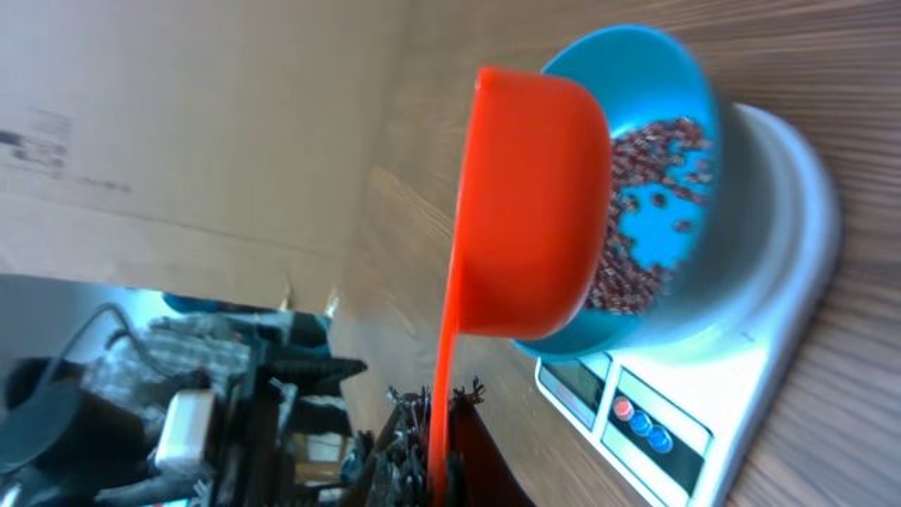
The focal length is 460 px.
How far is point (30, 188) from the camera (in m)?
0.80
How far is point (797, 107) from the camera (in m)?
0.24
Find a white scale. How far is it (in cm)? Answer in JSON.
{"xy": [665, 402], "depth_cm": 25.0}
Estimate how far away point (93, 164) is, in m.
0.82
